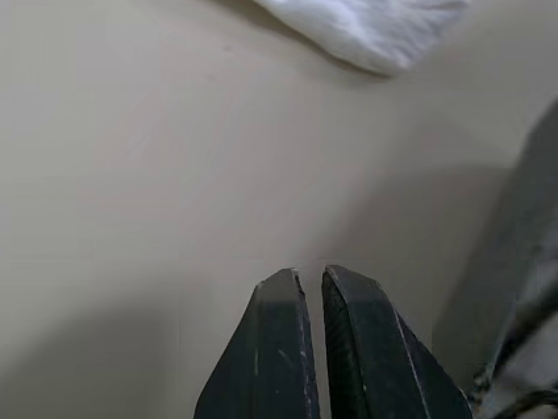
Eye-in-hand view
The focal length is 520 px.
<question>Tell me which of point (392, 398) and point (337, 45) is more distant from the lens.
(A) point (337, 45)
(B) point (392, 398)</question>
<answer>(A) point (337, 45)</answer>
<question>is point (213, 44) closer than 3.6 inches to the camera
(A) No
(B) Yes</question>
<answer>(A) No</answer>
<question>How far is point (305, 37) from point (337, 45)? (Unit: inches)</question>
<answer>0.5 inches</answer>
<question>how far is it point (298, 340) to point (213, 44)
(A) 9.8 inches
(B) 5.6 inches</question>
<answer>(B) 5.6 inches</answer>
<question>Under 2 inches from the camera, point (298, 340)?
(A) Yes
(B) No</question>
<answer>(B) No</answer>
